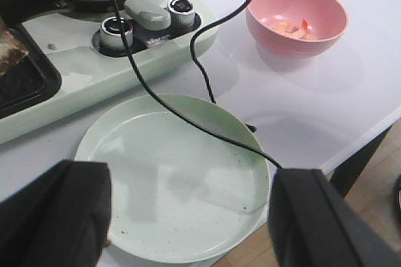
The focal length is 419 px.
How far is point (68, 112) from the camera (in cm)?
41.4
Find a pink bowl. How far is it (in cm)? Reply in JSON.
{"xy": [298, 9], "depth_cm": 60.0}
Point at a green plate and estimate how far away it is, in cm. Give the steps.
Location: (178, 184)
Opposite edges: (81, 143), (249, 234)
Apparent size = √((249 - 81)² + (234 - 143)²) = 191 px
Physical size ≈ 17.8 cm
Distance = focal length × physical size / apparent size = 419 × 17.8 / 191 = 39.0 cm
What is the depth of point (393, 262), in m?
0.077
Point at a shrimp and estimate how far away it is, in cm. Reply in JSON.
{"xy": [294, 28], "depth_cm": 58.8}
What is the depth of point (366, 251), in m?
0.080
